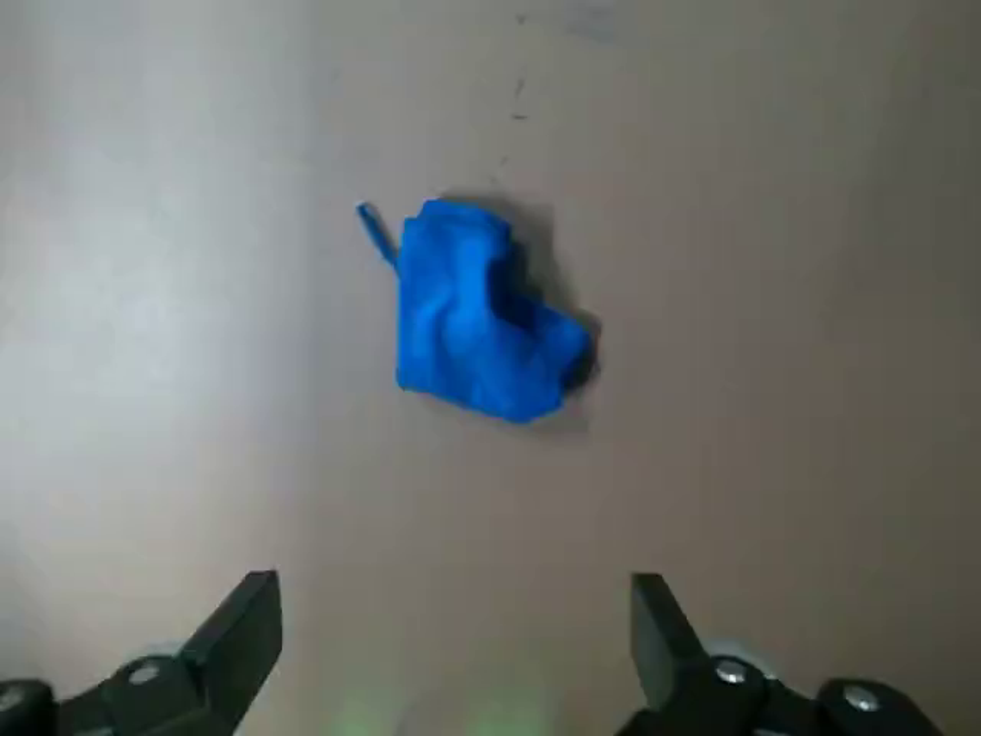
Query: Does the TCP fall short of the blue cloth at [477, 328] after 60cm along its heading?
A) No
B) Yes
Result: A) No
Query: To center the gripper's aim on the blue cloth, which vertical direction in the camera picture?
A) up
B) down
Result: A) up
